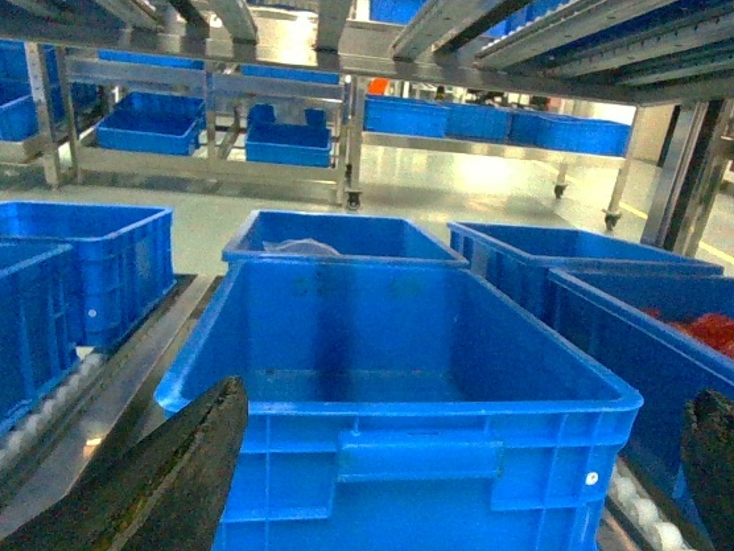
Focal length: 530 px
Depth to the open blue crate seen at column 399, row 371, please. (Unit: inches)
Around 30.2 inches.
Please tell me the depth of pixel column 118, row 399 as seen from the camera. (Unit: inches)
I'd estimate 24.5 inches.
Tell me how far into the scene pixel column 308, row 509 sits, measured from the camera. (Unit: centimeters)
It's about 32.9 centimeters away.
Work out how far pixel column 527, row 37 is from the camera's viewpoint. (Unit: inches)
Maybe 31.8 inches.
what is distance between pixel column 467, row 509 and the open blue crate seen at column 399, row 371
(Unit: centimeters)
Somewhere around 42.2 centimeters.
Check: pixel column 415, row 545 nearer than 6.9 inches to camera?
No.
